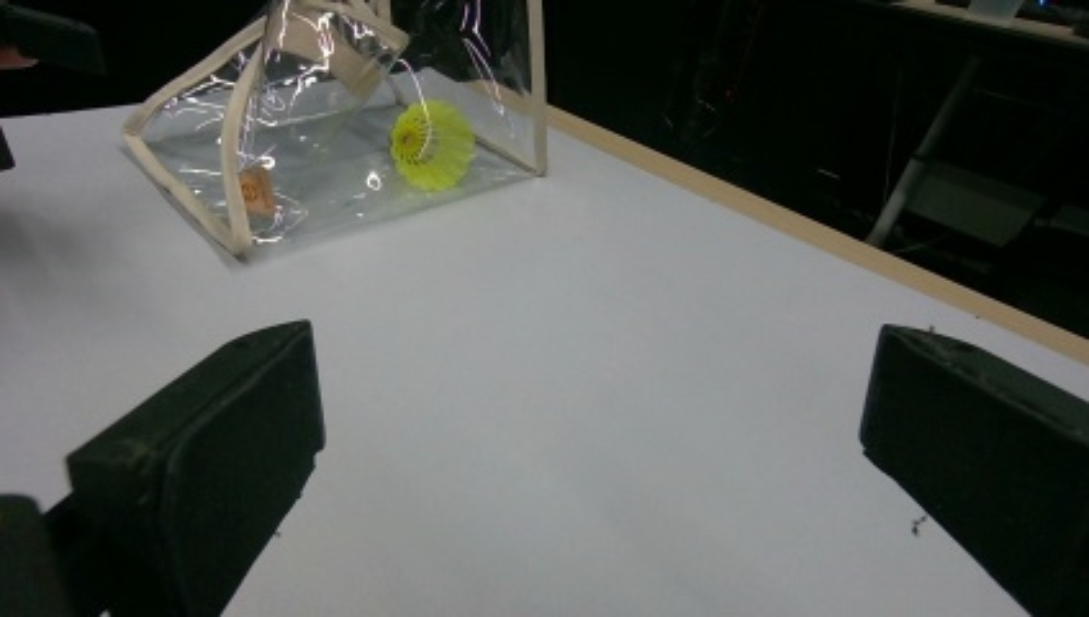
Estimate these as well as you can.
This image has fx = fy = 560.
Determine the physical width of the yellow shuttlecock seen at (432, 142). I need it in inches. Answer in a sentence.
In reality, the yellow shuttlecock seen at (432, 142) is 2.6 in wide.
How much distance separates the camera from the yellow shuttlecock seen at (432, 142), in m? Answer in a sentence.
The depth of the yellow shuttlecock seen at (432, 142) is 0.435 m.
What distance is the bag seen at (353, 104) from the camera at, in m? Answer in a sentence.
Seen from the camera, the bag seen at (353, 104) lies at a depth of 0.427 m.
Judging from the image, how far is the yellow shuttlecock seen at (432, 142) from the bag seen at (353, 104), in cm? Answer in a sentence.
The distance separating the yellow shuttlecock seen at (432, 142) and the bag seen at (353, 104) is roughly 6.6 cm.
